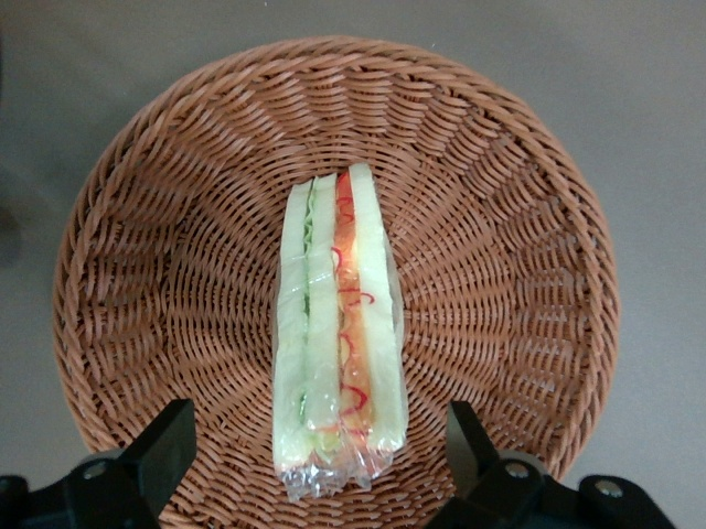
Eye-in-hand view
How far away from the viewer does the spot at <50, 162> sit? A rough figure will do. Don't use digits.
Two hundred fifty-seven millimetres.
How far is the spot at <444, 389> from where the picture was taken? A rough figure will do. Don't use digits.
Two hundred sixty-eight millimetres.
how far is it the spot at <195, 266> to the spot at <321, 441>
A rough figure will do. Don't use digits.
One hundred forty-eight millimetres.
depth of the spot at <631, 413>
A rough figure will do. Don't use digits.
Two hundred eighty-eight millimetres.
Estimate how far from the lens the spot at <517, 446> is. A rough figure will do. Don't use digits.
Two hundred forty-four millimetres.
Is the spot at <195, 266> less than 400 millimetres from the camera? Return a boolean.
True
Distance of the spot at <677, 30> from the lens? A rough figure will do. Don't use digits.
Two hundred fifty-nine millimetres.
